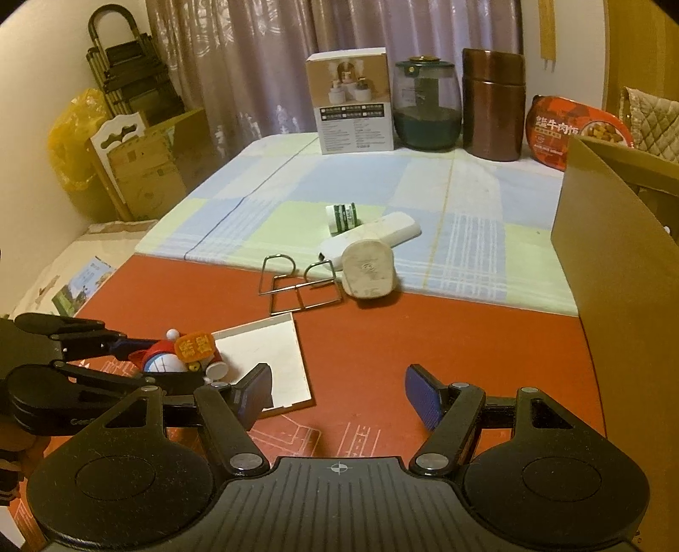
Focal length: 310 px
Depth reading at pixel 71,354? Tell me briefly.
169 millimeters or so.
Pick the nearer of pixel 407,424 and pixel 164,155. Tell me briefly.
Pixel 407,424 sits closer.
Quick sanity check: pixel 248,81 more than 2100 millimeters out from the camera? Return a boolean.
False
Tell me the distance between the camera and pixel 228,97. Tell me briefly.
Close to 1403 millimeters.
Estimate the distance from the camera to pixel 208,106. Tell me briefly.
I'd estimate 1469 millimeters.
Say whether pixel 120,173 is located less than 440 millimeters from the camera that shot this. Return a boolean.
False
